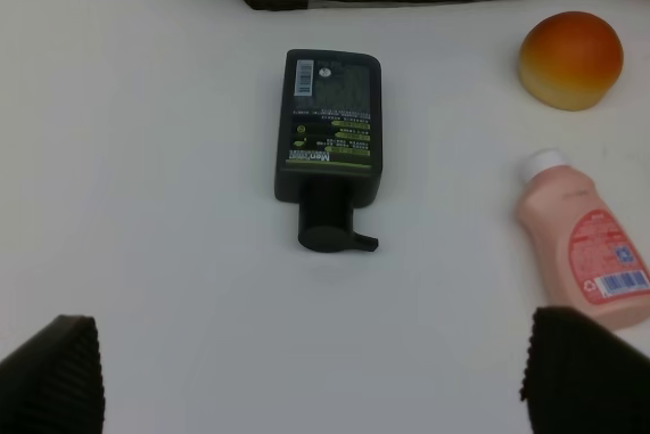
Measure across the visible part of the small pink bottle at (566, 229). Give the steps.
Real size ≈ 11.4 cm
Edge pixels: (526, 163), (624, 326)
Size in pixels = sqrt((624 - 526)^2 + (326 - 163)^2) = 190 px
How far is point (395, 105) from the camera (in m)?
0.481
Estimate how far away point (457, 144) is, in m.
0.465
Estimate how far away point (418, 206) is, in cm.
43.4
